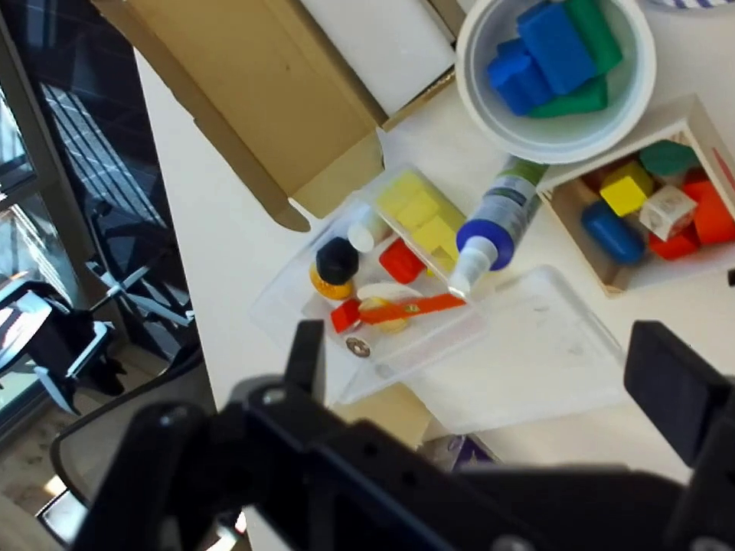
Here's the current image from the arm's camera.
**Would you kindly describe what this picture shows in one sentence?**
A robot's black gripper is above a white table holding a bowl, boxes and containers of colourful blocks, a bottle and an open cardboard box, with a chair and windows off to the left.

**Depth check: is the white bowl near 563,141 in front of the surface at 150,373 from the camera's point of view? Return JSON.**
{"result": true}

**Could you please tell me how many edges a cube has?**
Twelve edges.

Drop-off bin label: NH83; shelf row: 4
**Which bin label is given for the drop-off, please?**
The drop-off bin label is NH83.

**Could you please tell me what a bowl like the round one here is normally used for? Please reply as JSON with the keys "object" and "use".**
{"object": "bowl", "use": "holding food or small items"}

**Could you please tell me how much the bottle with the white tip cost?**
I'm sorry, but I can't tell the bottle's price from a photo.

